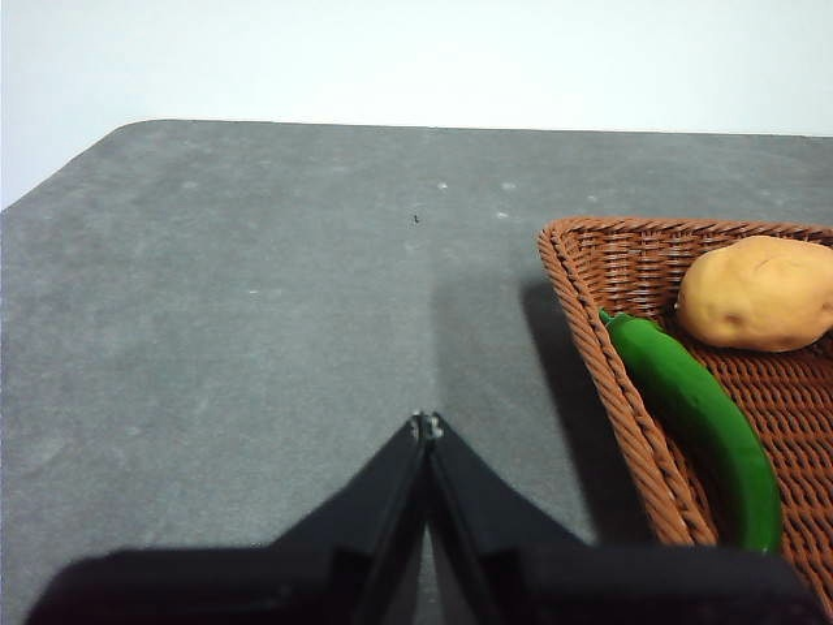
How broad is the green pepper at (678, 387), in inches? 1.2 inches
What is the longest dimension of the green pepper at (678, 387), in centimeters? 12.6 centimeters
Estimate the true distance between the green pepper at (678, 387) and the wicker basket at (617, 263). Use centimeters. 12.0 centimeters
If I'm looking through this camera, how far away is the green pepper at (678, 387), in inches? 10.8 inches
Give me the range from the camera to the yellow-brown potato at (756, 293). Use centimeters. 30.9 centimeters
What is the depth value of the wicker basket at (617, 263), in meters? 0.374 meters
